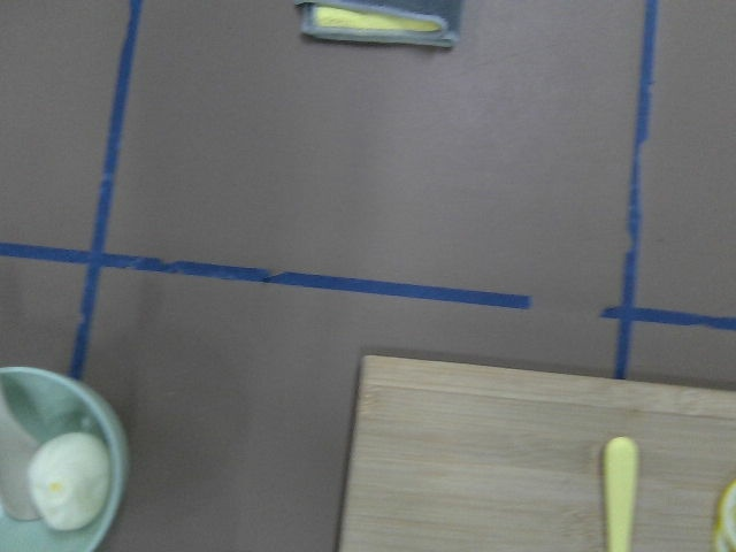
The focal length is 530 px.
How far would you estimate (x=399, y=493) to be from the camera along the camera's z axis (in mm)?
378

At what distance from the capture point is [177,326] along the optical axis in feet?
1.312

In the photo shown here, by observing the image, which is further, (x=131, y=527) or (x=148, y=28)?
(x=148, y=28)

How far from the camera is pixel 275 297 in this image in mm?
403

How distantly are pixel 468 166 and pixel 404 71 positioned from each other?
0.090 meters

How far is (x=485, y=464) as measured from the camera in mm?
382

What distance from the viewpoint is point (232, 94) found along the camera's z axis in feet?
1.356

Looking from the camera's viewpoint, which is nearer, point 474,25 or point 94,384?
point 94,384

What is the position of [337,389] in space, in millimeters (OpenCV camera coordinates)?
(-24, 85, 395)

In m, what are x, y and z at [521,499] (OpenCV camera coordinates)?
(0.109, 0.161, 0.380)

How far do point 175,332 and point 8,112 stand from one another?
0.707 feet

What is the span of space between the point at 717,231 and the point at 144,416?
460 millimetres

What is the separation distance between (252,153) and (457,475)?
0.284 meters

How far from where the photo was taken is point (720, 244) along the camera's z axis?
414 millimetres

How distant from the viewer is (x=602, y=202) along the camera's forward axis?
1.358ft

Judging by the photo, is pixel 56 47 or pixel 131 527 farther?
pixel 56 47

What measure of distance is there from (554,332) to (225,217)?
0.873ft

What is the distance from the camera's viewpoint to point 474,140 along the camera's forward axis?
415 mm

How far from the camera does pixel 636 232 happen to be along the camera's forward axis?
0.413m

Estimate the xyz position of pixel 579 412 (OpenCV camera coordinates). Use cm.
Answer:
(15.3, 10.1, 38.8)

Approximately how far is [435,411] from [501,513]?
0.281ft
